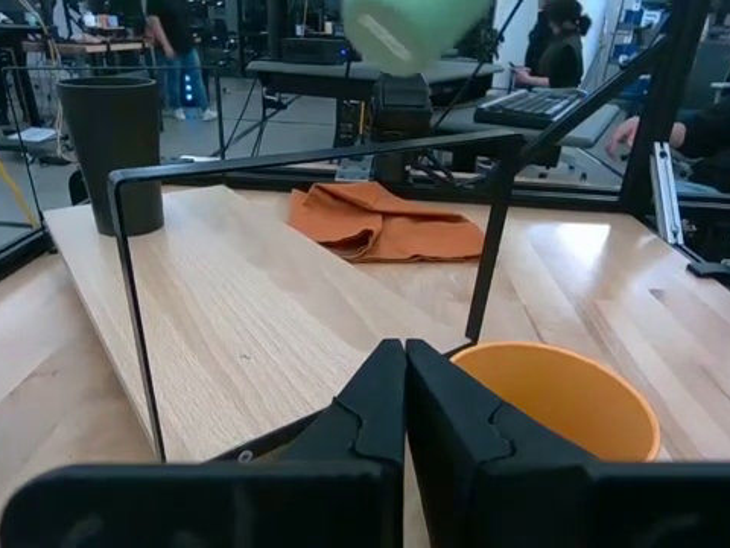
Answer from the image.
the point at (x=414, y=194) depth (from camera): 75.4 cm.
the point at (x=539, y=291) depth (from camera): 48.6 cm.
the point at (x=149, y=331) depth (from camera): 31.4 cm.
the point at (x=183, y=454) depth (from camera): 22.5 cm.
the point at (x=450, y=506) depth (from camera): 7.1 cm.
